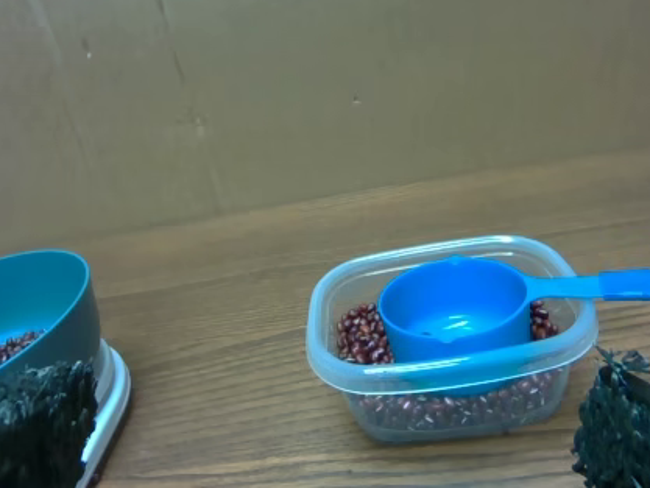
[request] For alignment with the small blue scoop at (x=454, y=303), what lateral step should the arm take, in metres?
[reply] right by 0.071 m
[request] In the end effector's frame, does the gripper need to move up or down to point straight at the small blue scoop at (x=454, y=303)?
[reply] down
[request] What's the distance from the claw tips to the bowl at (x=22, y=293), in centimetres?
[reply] 38.6 cm
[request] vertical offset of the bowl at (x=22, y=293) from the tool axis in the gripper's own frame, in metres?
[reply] down by 0.152 m
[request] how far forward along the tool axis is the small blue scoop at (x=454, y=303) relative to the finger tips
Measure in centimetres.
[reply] 20.8 cm
